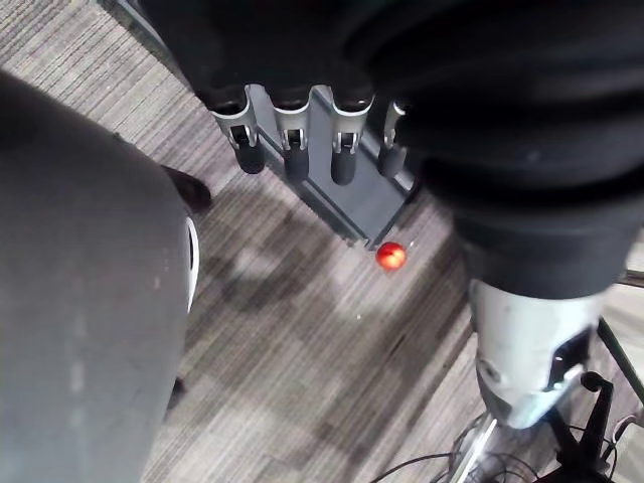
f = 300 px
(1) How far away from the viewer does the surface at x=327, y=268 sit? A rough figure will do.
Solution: 0.64m
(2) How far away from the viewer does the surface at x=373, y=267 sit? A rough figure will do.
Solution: 0.67m
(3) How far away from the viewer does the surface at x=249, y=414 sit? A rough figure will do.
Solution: 0.60m
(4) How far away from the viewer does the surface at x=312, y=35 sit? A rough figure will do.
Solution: 0.06m
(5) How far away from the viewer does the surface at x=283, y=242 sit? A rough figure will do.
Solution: 0.60m
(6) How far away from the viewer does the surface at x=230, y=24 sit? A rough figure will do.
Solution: 0.06m
